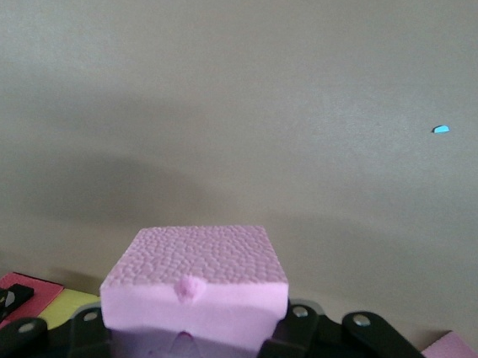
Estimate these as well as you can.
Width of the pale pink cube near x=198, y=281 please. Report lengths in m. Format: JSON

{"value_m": 0.062}

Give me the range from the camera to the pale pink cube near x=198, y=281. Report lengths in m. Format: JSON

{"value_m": 0.106}

